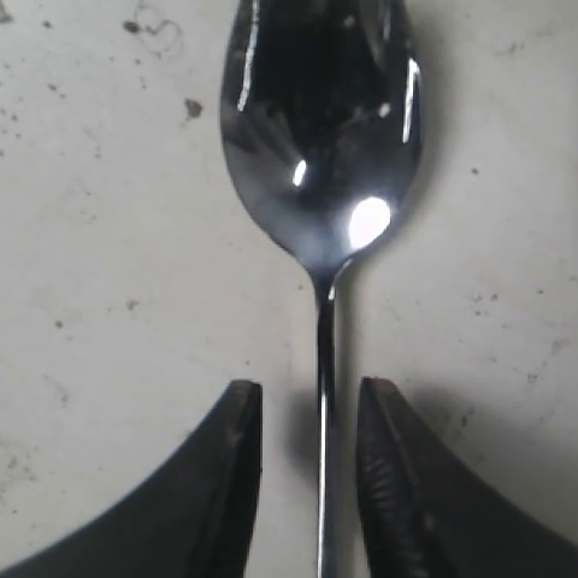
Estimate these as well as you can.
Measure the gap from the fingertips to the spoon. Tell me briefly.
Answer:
The spoon is located 56 mm from the end effector's fingertips.
